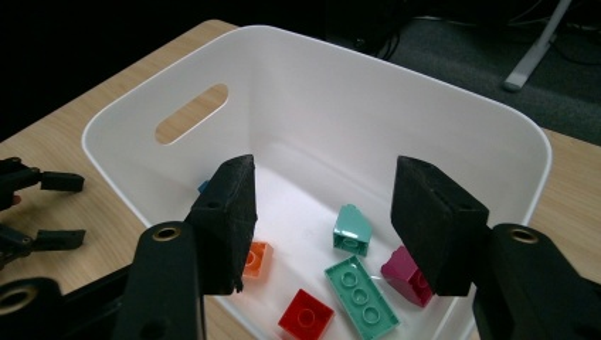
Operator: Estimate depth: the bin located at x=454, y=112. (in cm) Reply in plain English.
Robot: Maybe 20.3cm.
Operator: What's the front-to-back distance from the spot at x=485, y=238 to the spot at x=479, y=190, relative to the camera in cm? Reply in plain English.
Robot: Approximately 14.7cm.
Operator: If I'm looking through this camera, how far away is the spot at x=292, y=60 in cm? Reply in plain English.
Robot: 27.7cm from the camera.
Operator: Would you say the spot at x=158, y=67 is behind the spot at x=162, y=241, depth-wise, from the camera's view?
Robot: yes
